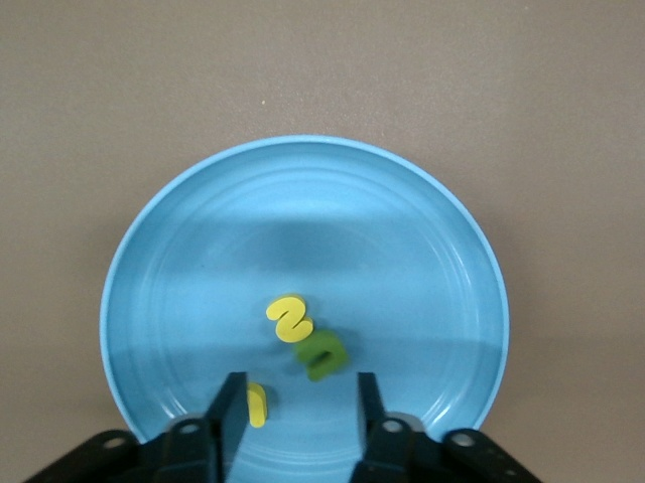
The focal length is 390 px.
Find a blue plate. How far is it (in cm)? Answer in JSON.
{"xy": [330, 220], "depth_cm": 19.7}
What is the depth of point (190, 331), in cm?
20.3
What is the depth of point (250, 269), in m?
0.200
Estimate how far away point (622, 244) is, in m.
0.209
